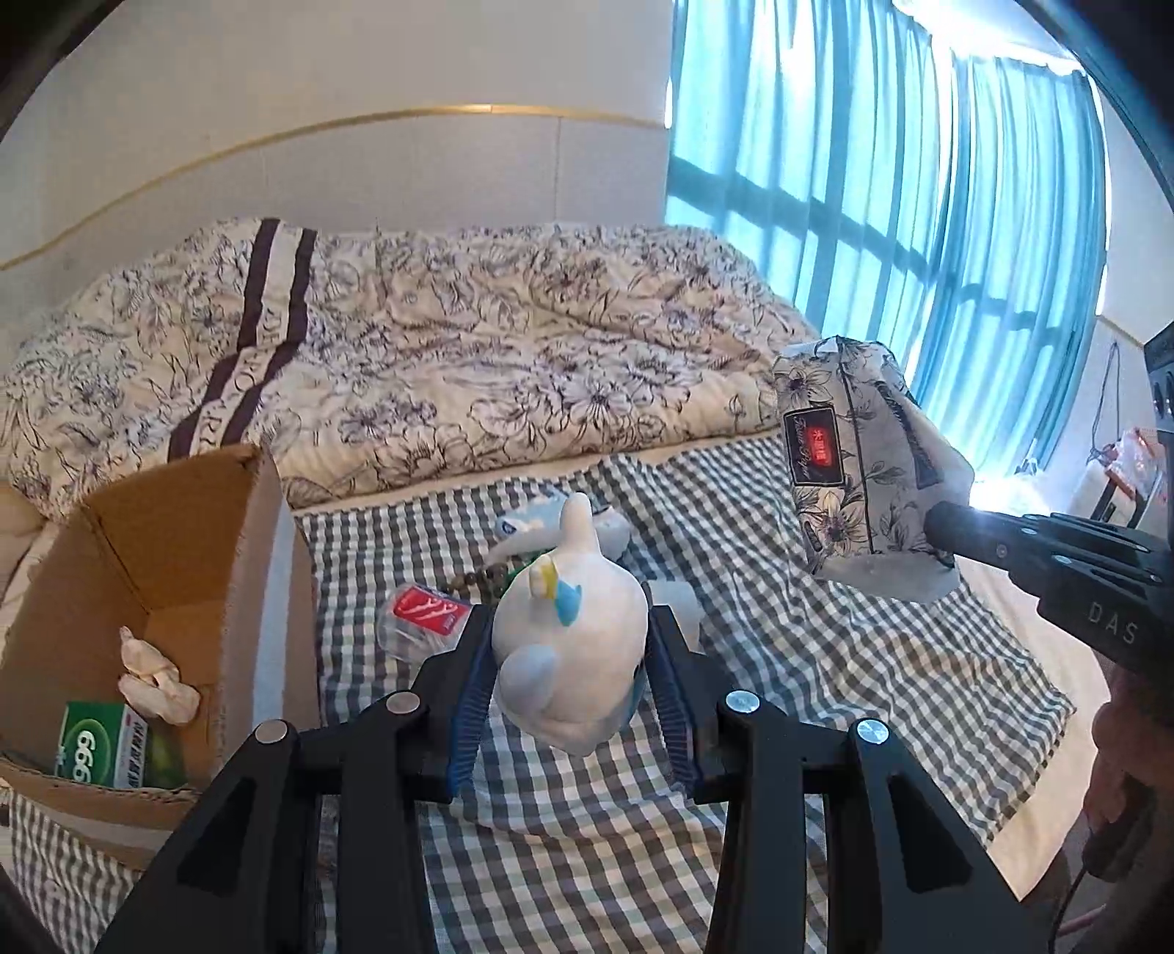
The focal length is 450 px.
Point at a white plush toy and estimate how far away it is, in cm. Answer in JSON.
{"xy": [572, 617], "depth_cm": 9.0}
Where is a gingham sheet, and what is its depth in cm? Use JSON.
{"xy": [556, 853], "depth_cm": 21.0}
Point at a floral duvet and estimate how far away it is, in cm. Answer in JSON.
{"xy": [381, 359], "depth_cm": 64.5}
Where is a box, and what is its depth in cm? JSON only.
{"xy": [193, 555], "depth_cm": 30.2}
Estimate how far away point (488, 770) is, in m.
0.249
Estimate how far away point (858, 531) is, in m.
0.157
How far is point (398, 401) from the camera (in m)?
0.516
